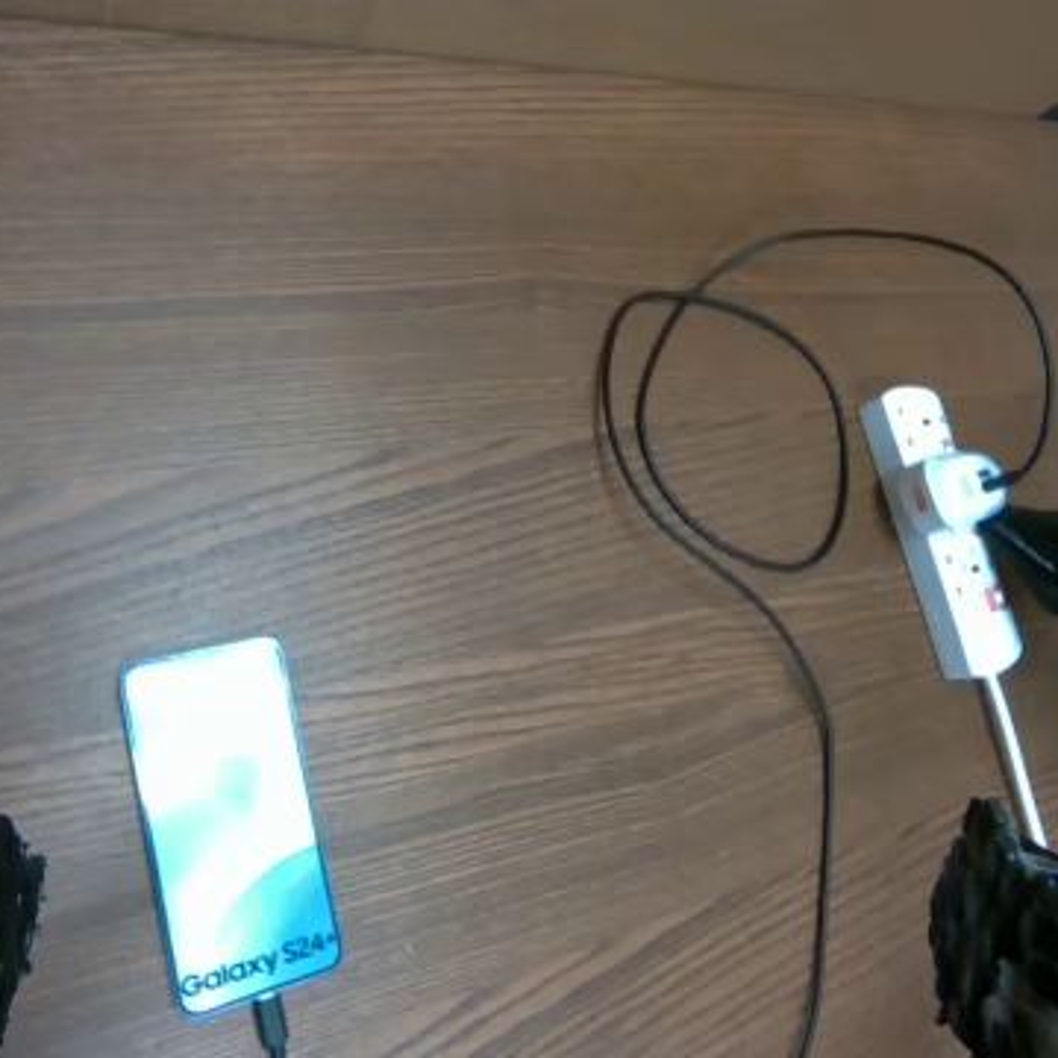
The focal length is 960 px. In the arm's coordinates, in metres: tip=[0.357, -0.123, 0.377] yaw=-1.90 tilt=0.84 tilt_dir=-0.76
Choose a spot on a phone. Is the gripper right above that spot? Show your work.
Phone: pixel (239, 865)
Spot straight below the gripper: (131, 823)
Error right in the image: about 0.049 m
Error up in the image: about -0.018 m
Image right, in the arm's axes = (cos(yaw), sin(yaw)) = (cos(-1.90), sin(-1.90)) = (-0.323, -0.946)
Image up, in the arm's axes = (-sin(yaw), cos(yaw)) = (0.946, -0.323)
Move = error right * image right + error up * image up = 0.049 * (-0.323, -0.946) + (-0.018) * (0.946, -0.323) = (-0.033, -0.041) m
Target = tip + move = (0.357, -0.123) + (-0.033, -0.041) = (0.324, -0.164) m
Distance to move = sqrt((-0.033)^2 + (-0.041)^2) = 0.053 m
Lined up (within 0.02 m)? 0.053 >= 0.02, so no
